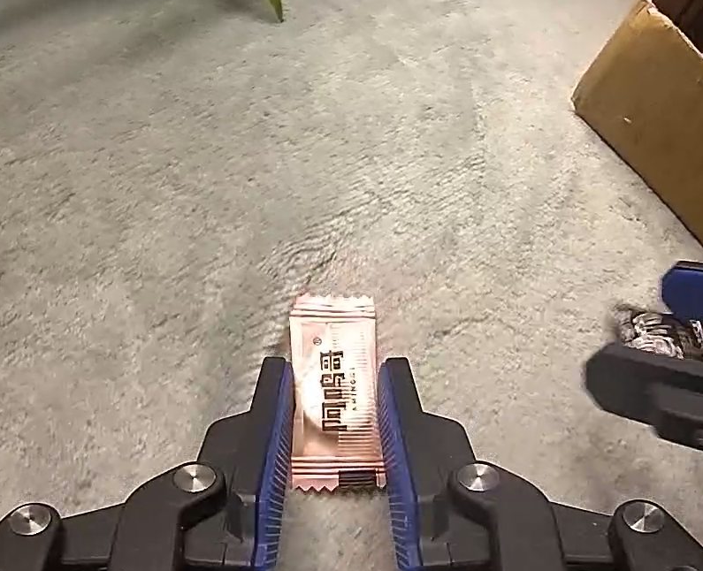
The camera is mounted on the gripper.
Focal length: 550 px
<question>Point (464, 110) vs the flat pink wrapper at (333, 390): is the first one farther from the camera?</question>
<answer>yes</answer>
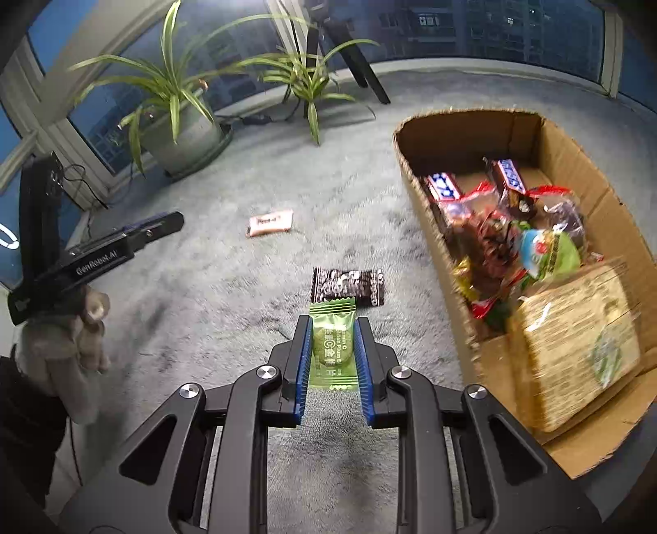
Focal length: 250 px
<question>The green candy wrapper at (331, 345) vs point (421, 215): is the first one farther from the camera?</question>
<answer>no</answer>
